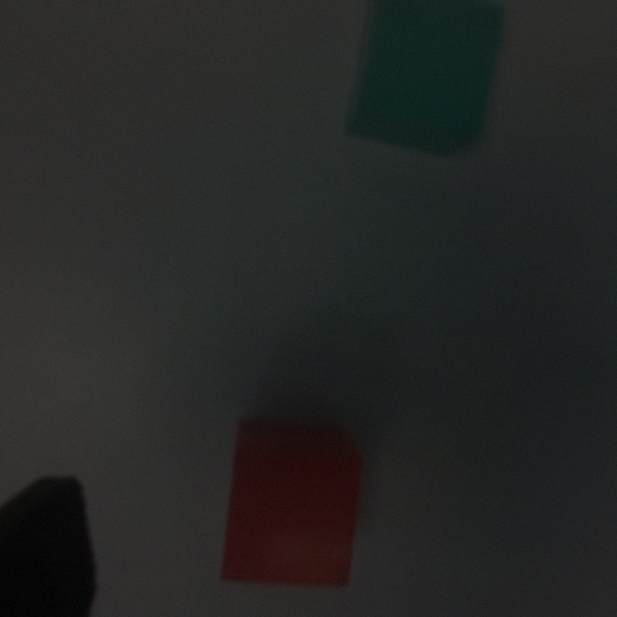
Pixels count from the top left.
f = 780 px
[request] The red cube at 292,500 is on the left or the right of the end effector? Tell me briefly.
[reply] Hmm, left.
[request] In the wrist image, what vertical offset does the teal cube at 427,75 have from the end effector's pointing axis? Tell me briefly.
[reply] 1.8 in up.
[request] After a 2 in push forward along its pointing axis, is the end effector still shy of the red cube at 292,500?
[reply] Yes
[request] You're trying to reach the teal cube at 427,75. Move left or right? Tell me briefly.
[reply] Pretty sure it's right.
